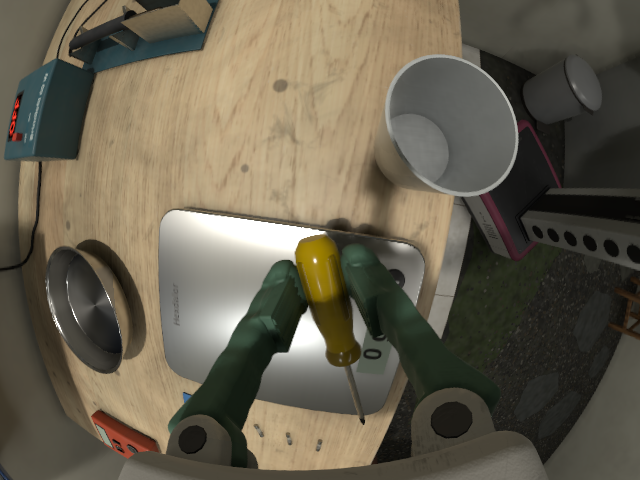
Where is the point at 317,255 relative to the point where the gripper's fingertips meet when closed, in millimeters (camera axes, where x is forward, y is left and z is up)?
(-17, 3, 12)

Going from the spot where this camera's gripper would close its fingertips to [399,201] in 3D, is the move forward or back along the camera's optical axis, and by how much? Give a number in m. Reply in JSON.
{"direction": "forward", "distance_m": 0.065}

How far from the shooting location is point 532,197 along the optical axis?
2.458 feet

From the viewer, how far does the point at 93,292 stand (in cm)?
22.2

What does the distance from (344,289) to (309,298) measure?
0.017m

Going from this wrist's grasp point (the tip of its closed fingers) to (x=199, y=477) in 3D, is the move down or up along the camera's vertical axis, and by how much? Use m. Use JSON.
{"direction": "down", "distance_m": 0.025}

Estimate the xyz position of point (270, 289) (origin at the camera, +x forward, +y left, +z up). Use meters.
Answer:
(0.116, 0.022, -0.022)

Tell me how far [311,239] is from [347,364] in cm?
7.0

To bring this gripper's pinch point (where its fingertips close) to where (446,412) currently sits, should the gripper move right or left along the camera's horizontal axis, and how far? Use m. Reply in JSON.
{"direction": "right", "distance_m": 0.025}

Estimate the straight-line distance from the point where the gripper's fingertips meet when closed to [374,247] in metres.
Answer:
0.066

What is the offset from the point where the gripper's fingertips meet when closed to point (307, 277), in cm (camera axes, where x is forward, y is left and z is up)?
(-1.4, 0.8, 0.2)

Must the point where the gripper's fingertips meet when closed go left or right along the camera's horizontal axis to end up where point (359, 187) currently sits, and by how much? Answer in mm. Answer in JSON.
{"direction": "right", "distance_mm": 28}

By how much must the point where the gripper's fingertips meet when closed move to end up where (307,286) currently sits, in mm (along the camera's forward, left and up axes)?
(-12, 8, -3)

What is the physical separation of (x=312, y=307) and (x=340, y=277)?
0.066ft

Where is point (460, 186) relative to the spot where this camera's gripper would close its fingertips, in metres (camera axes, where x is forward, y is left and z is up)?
(0.006, -0.081, 0.051)

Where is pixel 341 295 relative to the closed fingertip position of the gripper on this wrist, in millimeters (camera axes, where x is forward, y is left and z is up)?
(-11, -8, -7)

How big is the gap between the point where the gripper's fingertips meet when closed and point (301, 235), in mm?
62

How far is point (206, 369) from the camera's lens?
0.215m

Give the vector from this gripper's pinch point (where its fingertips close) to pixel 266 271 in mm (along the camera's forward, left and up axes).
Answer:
(61, 42, -5)

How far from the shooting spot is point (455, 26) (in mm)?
170
